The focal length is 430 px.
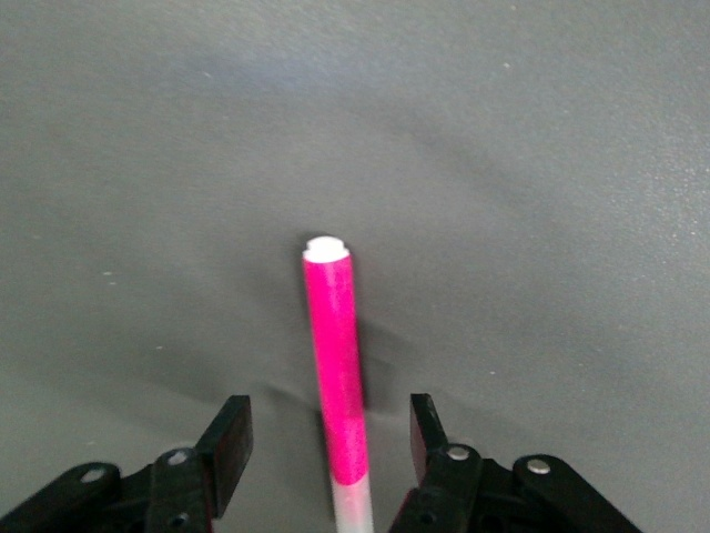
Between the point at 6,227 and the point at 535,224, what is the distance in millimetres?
189

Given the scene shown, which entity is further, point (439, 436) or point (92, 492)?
point (439, 436)

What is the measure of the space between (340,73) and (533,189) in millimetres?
72

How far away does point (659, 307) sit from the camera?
0.492 feet

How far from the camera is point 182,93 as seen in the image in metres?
0.138

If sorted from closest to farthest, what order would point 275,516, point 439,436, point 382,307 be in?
point 439,436, point 382,307, point 275,516

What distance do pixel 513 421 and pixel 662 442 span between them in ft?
0.193

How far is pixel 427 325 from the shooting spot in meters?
0.158

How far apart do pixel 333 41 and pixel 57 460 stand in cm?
20.7

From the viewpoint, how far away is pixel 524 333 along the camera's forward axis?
6.15 inches

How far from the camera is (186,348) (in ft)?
0.548

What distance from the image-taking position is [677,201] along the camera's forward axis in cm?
13.9

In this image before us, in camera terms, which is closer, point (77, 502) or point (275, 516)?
point (77, 502)

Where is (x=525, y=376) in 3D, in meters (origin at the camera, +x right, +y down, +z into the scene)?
(0.063, 0.040, 0.162)

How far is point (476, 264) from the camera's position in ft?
0.490

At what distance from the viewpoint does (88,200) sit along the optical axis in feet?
0.496

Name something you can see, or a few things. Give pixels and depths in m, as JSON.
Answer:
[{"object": "pink marker", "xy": [336, 368], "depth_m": 0.147}]

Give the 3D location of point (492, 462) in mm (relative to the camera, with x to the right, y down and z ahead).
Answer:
(37, 53, 118)
